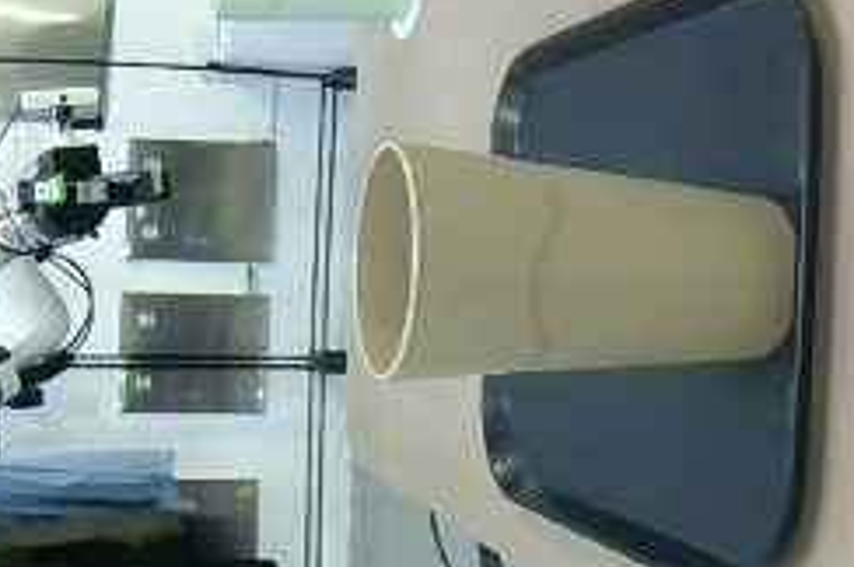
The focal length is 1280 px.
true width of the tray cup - 72 mm
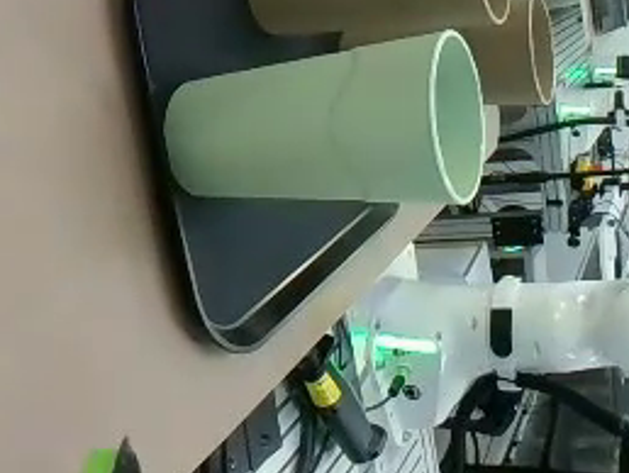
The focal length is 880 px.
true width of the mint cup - 73 mm
